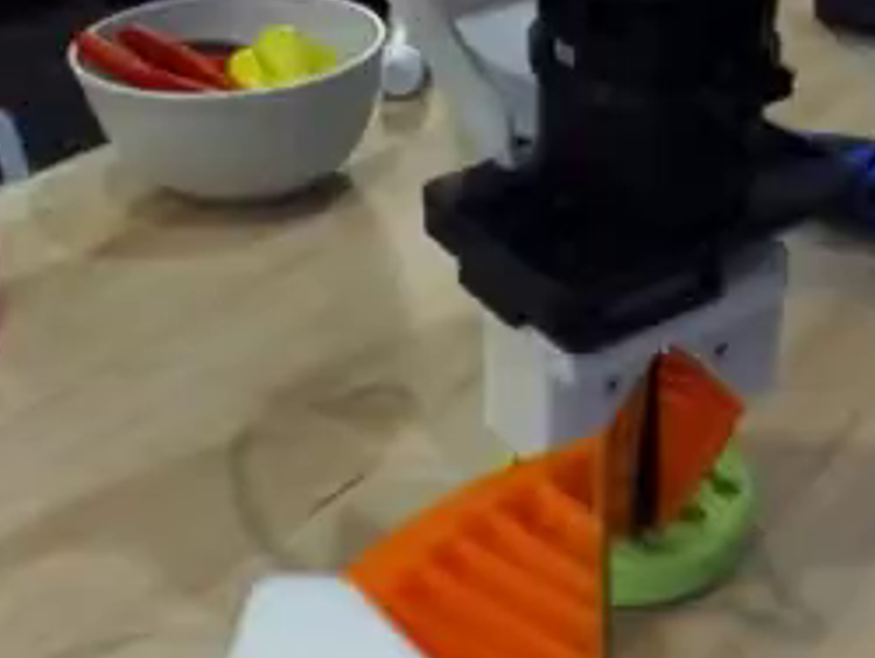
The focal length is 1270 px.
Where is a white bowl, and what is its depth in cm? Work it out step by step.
Position in the image: (232, 145)
Edge pixels: (89, 94), (376, 94)
Span in pixels = 376 − 89 = 287 px
Physical span ≈ 13.3 cm
Depth = focal length × physical span ÷ span in pixels = 1270 × 13.3 ÷ 287 = 58.9 cm
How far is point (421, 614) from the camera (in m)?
0.15
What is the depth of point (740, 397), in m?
0.39
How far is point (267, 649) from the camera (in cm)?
14.4
